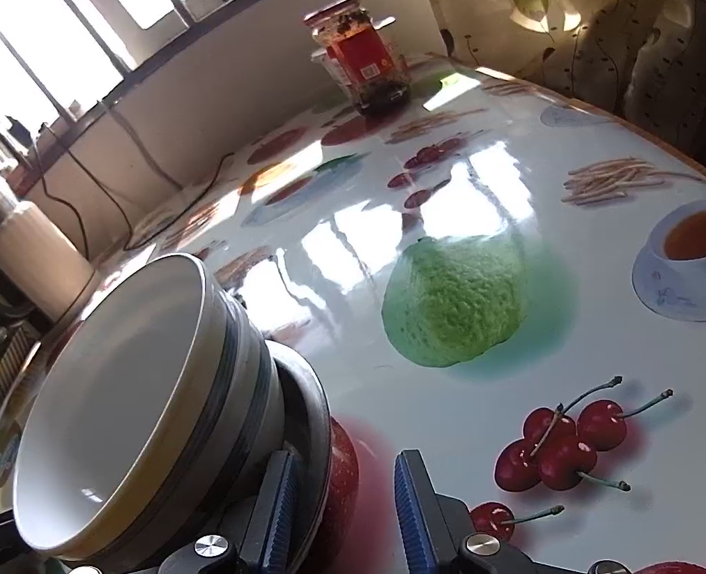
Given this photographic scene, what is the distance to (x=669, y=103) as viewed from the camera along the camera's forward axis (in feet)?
1.195

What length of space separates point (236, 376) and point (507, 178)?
206 millimetres

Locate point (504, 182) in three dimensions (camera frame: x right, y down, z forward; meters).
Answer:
(0.090, -0.065, 0.241)

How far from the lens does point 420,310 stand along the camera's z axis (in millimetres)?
199

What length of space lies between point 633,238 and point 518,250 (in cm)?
5.8

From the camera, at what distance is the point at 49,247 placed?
19.23 inches

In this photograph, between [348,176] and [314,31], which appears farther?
[314,31]

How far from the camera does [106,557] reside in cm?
7.8

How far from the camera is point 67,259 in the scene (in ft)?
1.689

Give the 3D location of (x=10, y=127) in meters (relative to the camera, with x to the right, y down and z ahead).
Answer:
(-0.650, -0.343, 0.594)

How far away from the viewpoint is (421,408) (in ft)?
0.526

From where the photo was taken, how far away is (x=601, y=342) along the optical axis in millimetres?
141

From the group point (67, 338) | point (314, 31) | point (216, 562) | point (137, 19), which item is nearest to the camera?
point (216, 562)

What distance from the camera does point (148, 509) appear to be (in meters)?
0.080

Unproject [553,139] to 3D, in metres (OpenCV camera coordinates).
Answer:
(0.131, -0.102, 0.250)

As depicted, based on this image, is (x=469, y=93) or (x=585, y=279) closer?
(x=585, y=279)

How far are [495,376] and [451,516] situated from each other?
0.082 meters

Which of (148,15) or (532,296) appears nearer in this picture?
(532,296)

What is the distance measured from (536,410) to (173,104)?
707mm

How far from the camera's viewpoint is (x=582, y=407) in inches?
5.02

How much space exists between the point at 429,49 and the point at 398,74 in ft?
0.833

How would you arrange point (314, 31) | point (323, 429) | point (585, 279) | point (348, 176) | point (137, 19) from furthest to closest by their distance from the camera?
point (137, 19), point (314, 31), point (348, 176), point (585, 279), point (323, 429)

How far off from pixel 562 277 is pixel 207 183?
1.814 feet
